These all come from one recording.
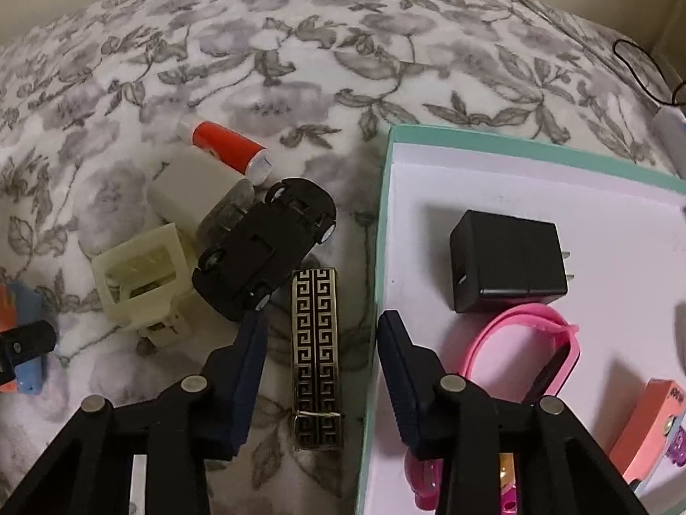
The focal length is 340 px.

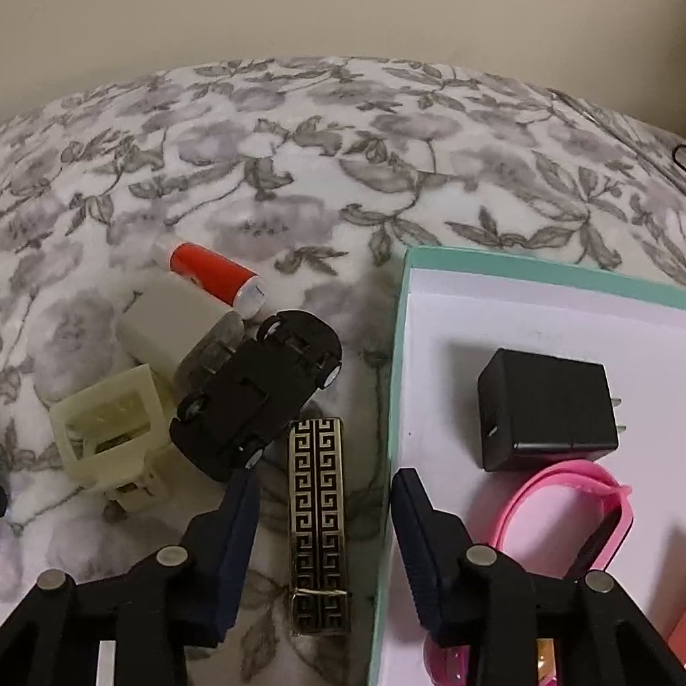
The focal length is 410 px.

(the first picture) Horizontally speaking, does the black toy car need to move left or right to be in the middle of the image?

right

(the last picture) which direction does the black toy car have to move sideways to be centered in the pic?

right

